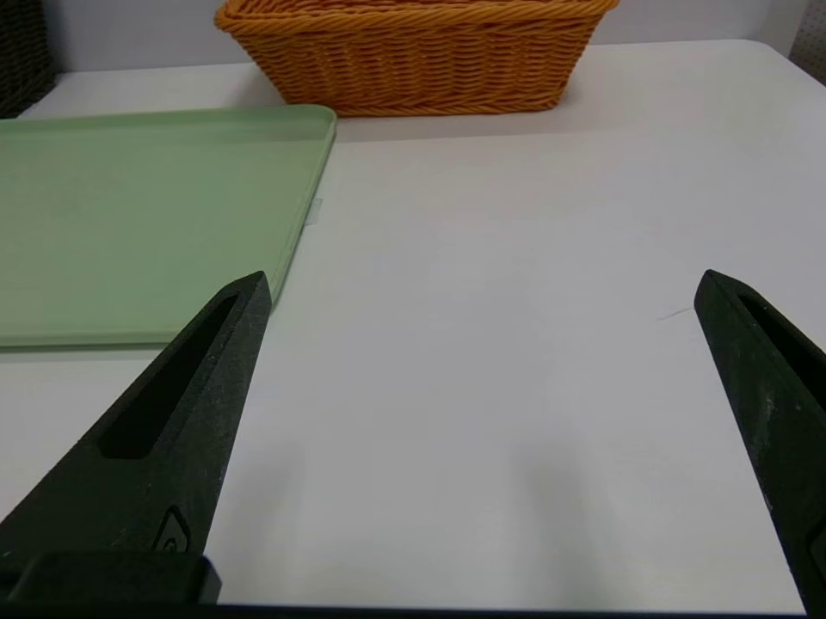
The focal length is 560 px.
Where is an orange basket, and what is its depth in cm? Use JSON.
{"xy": [365, 57], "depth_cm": 40.9}
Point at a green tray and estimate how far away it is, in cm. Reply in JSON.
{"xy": [70, 226], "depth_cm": 35.0}
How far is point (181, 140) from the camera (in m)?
0.435
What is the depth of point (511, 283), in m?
0.284
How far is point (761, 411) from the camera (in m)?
0.093
